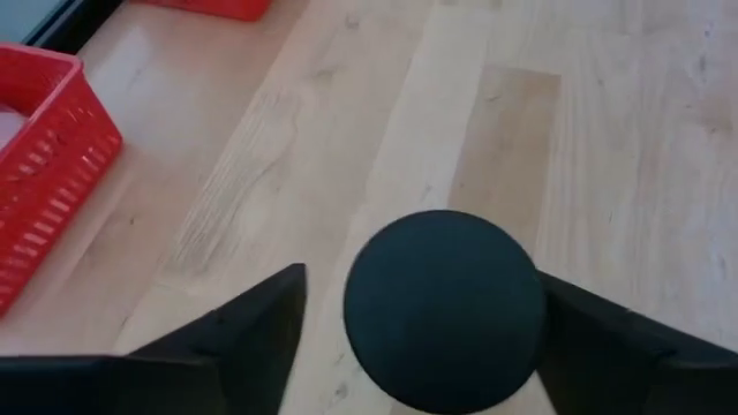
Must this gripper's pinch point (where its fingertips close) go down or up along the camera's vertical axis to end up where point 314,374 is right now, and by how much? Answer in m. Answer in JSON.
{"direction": "down", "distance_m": 0.056}

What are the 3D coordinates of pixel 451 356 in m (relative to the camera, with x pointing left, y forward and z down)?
(-0.016, 0.076, 0.030)

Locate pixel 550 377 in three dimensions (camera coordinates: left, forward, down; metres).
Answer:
(-0.041, 0.086, 0.039)

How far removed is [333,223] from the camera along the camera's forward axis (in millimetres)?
204

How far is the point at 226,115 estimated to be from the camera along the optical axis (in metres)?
0.244

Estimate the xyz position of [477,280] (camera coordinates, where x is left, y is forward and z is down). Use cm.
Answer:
(-2.3, 8.2, 1.5)

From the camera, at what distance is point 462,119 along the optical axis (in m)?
0.225

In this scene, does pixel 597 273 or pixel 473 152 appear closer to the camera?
pixel 597 273

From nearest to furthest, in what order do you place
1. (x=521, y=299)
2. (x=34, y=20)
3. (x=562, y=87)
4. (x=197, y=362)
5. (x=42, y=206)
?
(x=197, y=362) < (x=521, y=299) < (x=42, y=206) < (x=562, y=87) < (x=34, y=20)

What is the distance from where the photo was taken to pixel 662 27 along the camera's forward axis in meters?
0.242

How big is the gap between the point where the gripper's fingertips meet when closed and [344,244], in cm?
9.2

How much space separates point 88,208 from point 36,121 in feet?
0.193

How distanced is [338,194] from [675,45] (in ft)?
0.764

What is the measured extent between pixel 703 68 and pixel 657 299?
155 millimetres

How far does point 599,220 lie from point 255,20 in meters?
0.268

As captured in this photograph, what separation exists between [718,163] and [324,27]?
0.257 metres

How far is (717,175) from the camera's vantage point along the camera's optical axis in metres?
0.195

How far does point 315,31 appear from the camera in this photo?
10.65 inches

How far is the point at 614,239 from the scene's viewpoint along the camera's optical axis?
18.6 centimetres

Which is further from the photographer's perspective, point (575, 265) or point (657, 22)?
point (657, 22)

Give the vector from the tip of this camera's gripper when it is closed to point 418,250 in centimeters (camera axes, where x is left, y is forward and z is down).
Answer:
(0.0, -2.3, -1.0)

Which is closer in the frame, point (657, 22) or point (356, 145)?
point (356, 145)

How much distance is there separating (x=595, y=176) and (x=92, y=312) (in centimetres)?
27.7

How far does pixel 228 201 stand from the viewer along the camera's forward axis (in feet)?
0.708

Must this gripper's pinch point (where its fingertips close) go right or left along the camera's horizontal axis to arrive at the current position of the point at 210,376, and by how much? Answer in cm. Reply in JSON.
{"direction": "left", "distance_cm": 3.5}

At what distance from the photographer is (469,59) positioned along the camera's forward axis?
0.245m

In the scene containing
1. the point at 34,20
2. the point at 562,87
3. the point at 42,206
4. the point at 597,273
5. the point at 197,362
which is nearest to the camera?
the point at 197,362
